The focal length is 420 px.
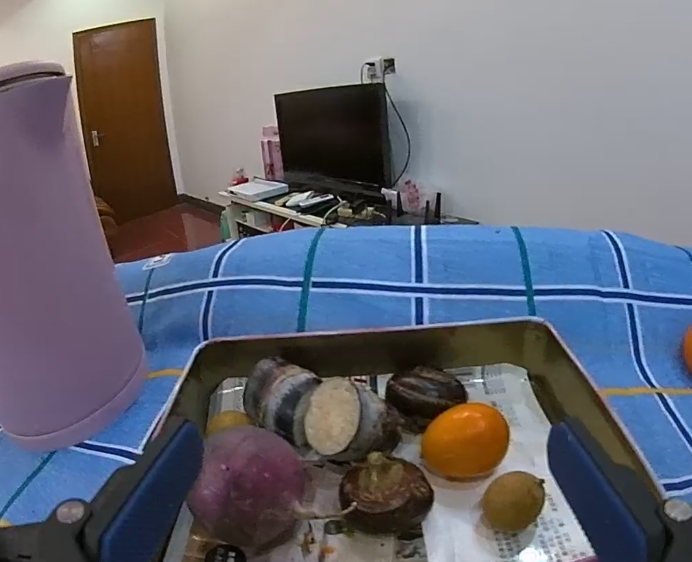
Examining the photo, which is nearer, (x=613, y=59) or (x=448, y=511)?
(x=448, y=511)

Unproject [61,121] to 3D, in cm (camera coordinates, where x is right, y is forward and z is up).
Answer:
(-16.6, 19.0, 9.4)

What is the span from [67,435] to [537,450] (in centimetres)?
28.3

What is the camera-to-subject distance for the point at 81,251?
22.2 centimetres

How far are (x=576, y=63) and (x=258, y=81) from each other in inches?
77.79

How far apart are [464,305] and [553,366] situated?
3.14 inches

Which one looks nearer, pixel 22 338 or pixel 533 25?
pixel 22 338

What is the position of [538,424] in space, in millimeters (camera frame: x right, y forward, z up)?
(107, 206, -80)

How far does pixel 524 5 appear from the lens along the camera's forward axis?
108.3 cm

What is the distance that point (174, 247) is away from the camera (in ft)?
9.76

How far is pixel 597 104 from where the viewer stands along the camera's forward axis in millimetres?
1035

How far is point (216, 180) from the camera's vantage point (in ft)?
10.97

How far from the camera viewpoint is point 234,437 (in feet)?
0.51

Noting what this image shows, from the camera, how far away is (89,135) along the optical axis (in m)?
3.38

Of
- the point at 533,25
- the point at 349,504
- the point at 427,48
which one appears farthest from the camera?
the point at 427,48

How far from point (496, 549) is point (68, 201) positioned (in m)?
0.29

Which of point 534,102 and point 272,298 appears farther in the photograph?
point 534,102

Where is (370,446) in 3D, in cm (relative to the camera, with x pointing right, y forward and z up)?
(1.0, 17.2, -7.2)

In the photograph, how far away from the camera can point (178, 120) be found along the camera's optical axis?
371.0cm

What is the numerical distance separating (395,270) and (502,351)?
98 millimetres

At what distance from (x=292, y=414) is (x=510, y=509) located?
10.8 centimetres

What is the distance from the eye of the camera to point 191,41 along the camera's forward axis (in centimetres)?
301.8

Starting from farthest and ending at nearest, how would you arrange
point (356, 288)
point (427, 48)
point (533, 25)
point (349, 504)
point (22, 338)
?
1. point (427, 48)
2. point (533, 25)
3. point (356, 288)
4. point (22, 338)
5. point (349, 504)
